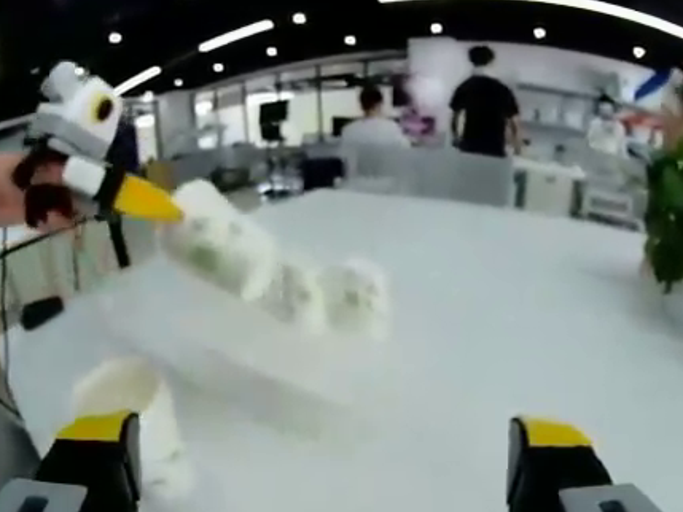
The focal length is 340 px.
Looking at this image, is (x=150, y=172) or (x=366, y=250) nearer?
(x=366, y=250)

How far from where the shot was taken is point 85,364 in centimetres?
32.2

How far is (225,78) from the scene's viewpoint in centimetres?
531.5

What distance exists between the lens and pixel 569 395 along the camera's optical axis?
271 millimetres

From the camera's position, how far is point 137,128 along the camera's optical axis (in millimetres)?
4868

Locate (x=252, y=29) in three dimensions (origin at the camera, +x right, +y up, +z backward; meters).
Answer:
(-1.135, 3.070, -3.690)

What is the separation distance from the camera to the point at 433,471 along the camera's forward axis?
217 mm

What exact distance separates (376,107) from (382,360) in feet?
7.482

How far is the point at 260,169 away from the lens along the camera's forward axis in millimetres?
5396

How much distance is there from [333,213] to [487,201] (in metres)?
0.538

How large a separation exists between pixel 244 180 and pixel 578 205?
15.667ft

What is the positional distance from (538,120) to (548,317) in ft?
15.326

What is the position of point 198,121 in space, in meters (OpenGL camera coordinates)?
(-2.481, 2.407, -5.256)

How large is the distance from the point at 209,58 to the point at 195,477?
21.026 feet

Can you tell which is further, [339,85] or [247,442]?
[339,85]

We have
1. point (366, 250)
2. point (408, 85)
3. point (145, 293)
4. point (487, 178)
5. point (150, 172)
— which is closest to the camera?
point (145, 293)

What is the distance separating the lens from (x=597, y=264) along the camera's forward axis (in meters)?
0.575

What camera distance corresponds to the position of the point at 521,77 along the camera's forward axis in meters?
3.783

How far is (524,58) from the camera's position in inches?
144.07

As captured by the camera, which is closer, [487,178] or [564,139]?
[487,178]

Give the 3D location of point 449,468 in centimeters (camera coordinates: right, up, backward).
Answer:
(8.8, -16.5, -21.9)

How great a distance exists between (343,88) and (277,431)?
5706 mm

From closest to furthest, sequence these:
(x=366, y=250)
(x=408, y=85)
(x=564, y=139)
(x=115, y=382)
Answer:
(x=115, y=382), (x=366, y=250), (x=408, y=85), (x=564, y=139)
